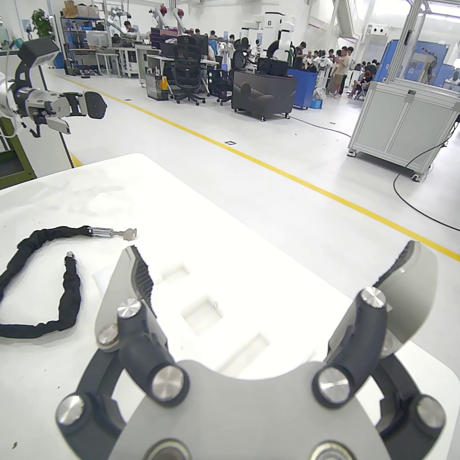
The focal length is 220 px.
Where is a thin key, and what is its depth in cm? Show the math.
Pixel: (128, 234)
Edges: (113, 234), (136, 234)
Apparent size = 136 - 113 = 23 px
Actual size ~ 5.0 cm
Depth = focal length * actual size / apparent size = 220 * 5.0 / 23 = 47.8 cm
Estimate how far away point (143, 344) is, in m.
0.067
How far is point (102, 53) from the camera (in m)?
3.715
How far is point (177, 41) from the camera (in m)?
2.687
